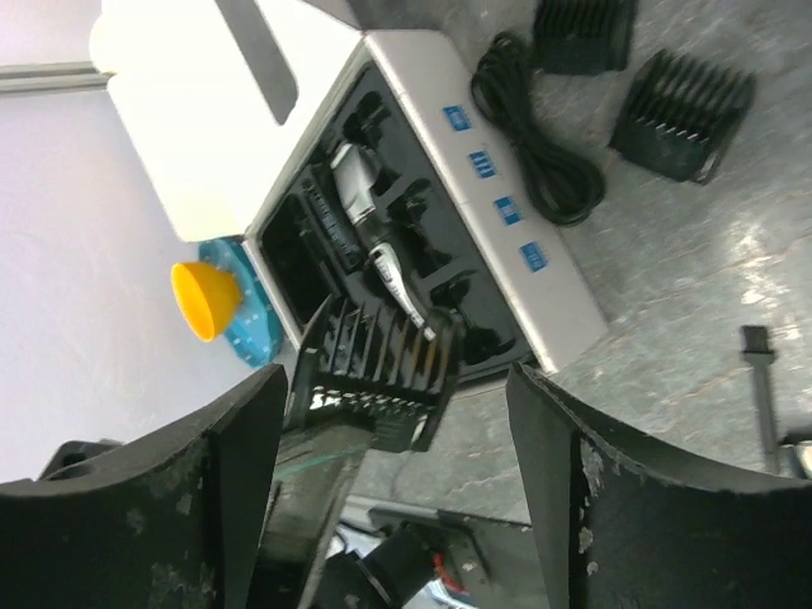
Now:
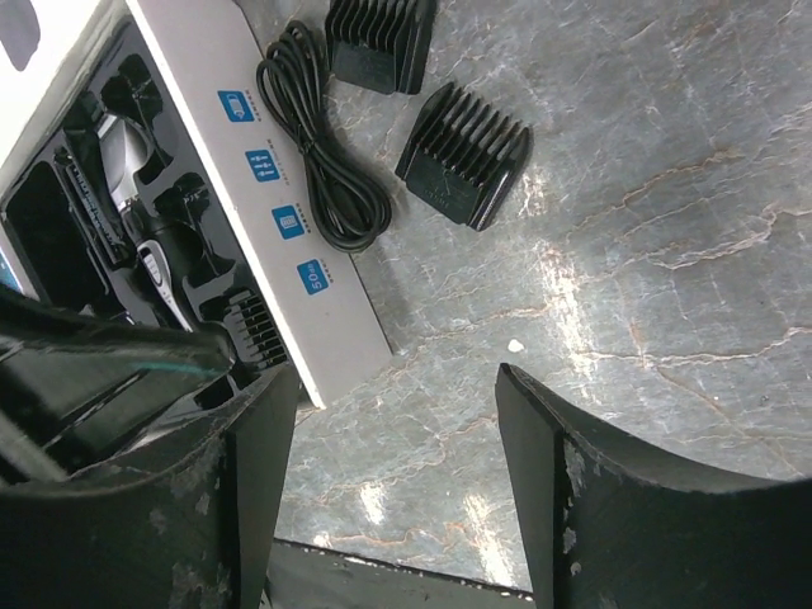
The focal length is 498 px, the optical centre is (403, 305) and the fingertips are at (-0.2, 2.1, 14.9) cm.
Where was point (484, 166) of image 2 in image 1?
[706, 122]
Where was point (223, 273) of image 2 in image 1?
[445, 264]
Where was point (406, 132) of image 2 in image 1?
[615, 107]
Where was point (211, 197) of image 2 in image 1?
[434, 200]
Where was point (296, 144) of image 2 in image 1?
[508, 140]
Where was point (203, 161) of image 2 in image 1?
[436, 168]
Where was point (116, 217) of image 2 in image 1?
[350, 229]
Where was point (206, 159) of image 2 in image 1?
[437, 166]
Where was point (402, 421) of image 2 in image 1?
[624, 390]
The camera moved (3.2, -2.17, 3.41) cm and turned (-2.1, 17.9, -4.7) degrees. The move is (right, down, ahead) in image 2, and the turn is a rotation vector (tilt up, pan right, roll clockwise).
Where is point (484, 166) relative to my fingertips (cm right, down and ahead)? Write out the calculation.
Match in image 1: (706, 122)
Lens distortion: small
Corrected for the turn = (706, 122) rotated by (2.1, -17.9, 4.7) degrees = (537, 142)
Disparity in x = 537 - 484 = 53 px
Pixels from centre = 537 - 403 = 134 px
Depth = (focal length · move right - pixels from centre · move ahead) / disparity = (498 · 3.2 - 134 · 3.41) / 53 = (1593.6 - 456.94) / 53 = 1136.66 / 53 = 21.4 cm
Right of the camera = (x - centre x) · depth / focal length = (484 - 403) · 21.4 / 498 = 3.5 cm
Down from the camera = (y - centre y) · depth / focal length = (166 - 305) · 21.4 / 498 = -6.0 cm
From the fingertips = (right, down, depth) - fingertips = (3.5, -6.0, 21.4) - (-0.2, 2.1, 14.9) = (3.7, -8.1, 6.5) cm
If I closed now, would that point be between the fingertips? no
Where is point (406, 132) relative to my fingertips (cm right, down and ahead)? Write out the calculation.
Match in image 1: (615, 107)
Lens distortion: small
Corrected for the turn = (615, 107) rotated by (2.1, -17.9, 4.7) degrees = (465, 113)
Disparity in x = 465 - 406 = 59 px
Pixels from centre = 465 - 403 = 62 px
Depth = (focal length · move right - pixels from centre · move ahead) / disparity = (498 · 3.2 - 62 · 3.41) / 59 = (1593.6 - 211.42) / 59 = 1382.18 / 59 = 23.4 cm
Right of the camera = (x - centre x) · depth / focal length = (406 - 403) · 23.4 / 498 = 0.1 cm
Down from the camera = (y - centre y) · depth / focal length = (132 - 305) · 23.4 / 498 = -8.1 cm
From the fingertips = (right, down, depth) - fingertips = (0.1, -8.1, 23.4) - (-0.2, 2.1, 14.9) = (0.3, -10.2, 8.5) cm
If I closed now, would that point be between the fingertips? no
